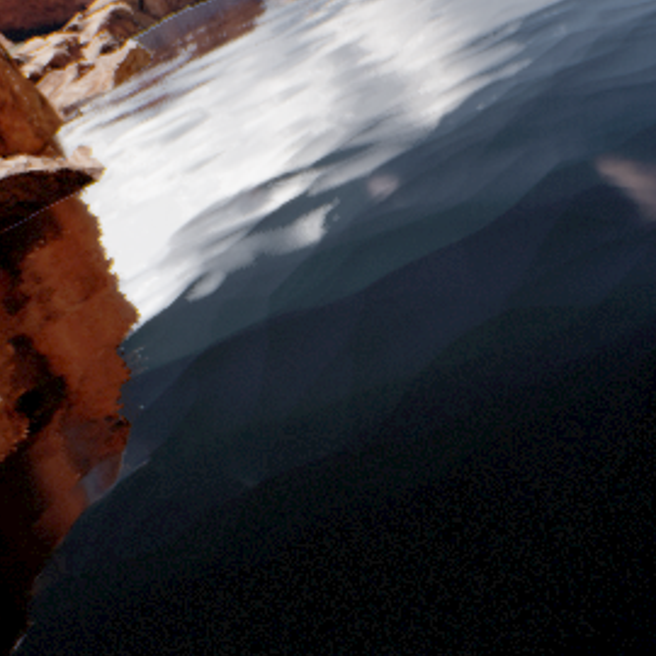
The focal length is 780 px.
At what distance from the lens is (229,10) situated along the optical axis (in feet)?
269

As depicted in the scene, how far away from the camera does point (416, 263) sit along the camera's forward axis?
16.5 meters

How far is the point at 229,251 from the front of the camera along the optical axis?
21.6 meters

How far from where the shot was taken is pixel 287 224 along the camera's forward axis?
21.6 metres

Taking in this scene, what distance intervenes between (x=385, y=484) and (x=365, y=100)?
21.8 meters

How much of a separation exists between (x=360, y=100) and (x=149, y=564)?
2250 centimetres

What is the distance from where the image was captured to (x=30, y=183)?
3500 cm

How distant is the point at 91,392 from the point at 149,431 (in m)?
3.09

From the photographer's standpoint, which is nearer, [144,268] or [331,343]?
[331,343]

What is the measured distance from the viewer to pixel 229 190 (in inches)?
1040

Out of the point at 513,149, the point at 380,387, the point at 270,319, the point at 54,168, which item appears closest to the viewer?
the point at 380,387

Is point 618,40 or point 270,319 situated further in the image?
point 618,40

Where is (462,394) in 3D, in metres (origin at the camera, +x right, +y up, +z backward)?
(2.12, -1.05, -11.92)

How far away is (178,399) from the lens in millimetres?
15526

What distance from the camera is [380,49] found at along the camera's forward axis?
36762 mm

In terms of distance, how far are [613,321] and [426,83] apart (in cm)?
1876

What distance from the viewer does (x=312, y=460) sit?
1206cm

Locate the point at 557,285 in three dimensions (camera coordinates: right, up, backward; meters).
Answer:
(4.10, 0.74, -13.51)

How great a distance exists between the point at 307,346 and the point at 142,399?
3.63 meters

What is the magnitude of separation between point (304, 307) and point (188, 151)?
19324 millimetres

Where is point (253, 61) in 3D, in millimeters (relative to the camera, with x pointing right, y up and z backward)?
(-4259, 15890, -47945)

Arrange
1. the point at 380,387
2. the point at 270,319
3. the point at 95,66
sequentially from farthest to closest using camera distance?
the point at 95,66, the point at 270,319, the point at 380,387

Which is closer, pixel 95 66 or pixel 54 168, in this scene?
pixel 54 168
